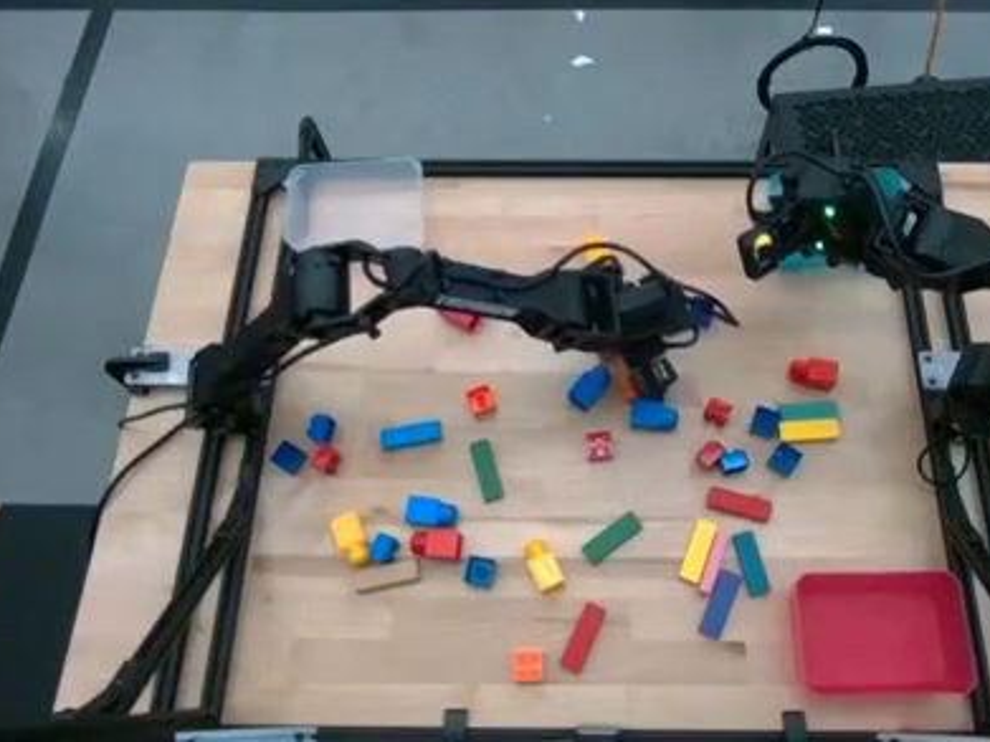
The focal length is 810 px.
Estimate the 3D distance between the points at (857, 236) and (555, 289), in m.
0.307
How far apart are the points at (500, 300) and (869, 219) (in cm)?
36.9
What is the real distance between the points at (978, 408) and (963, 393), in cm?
2.3
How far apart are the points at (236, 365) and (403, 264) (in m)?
0.252
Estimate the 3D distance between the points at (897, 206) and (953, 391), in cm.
26.0
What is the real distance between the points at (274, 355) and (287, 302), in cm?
9.9
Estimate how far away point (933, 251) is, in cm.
75.4
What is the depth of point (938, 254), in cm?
75.2
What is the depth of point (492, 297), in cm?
79.5
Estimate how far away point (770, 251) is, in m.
0.888
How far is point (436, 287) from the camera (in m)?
0.759
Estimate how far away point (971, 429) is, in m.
0.935
